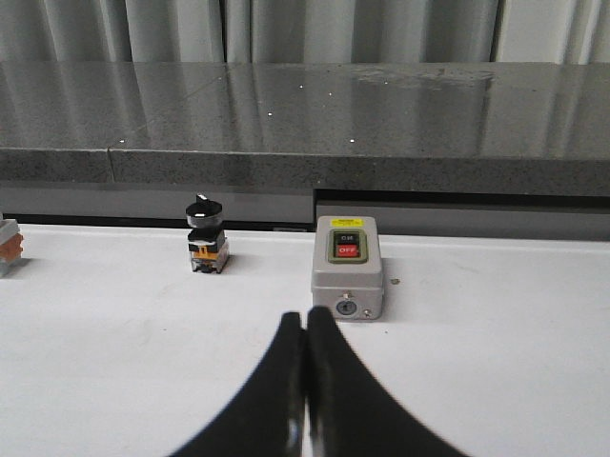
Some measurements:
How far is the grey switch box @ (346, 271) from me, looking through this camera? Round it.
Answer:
37 centimeters
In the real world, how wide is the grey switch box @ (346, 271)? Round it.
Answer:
6 centimeters
